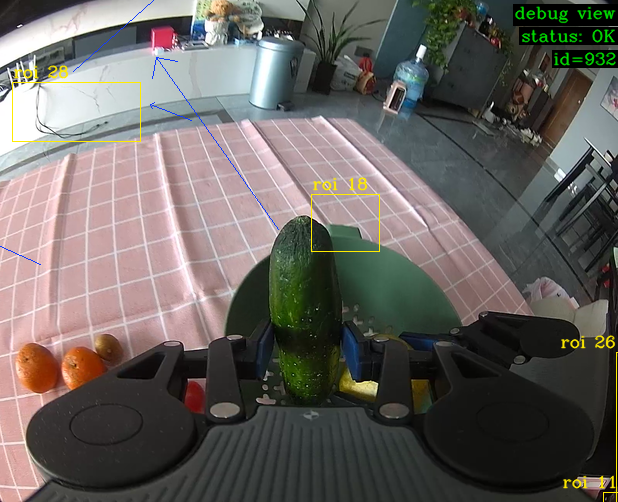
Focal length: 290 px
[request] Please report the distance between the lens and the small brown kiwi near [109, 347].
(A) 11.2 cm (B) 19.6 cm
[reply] B
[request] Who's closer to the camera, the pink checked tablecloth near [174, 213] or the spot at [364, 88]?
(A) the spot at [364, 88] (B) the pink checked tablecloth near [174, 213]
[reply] B
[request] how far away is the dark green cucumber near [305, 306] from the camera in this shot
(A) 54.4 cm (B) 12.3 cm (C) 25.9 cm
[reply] B
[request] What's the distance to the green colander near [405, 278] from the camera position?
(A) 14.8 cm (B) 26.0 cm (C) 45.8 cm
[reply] B
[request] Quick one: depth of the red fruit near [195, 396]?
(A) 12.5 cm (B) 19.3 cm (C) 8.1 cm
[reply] B
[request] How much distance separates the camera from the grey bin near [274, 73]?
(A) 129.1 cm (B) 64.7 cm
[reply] A
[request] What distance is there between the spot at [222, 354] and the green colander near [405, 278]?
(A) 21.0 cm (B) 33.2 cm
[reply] A
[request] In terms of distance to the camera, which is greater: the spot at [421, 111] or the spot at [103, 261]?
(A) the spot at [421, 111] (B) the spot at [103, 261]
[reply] A
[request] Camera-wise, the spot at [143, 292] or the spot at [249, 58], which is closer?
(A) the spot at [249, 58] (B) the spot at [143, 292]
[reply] B
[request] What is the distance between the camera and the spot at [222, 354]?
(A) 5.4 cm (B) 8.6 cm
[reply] B
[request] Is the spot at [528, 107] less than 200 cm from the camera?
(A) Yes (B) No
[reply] B
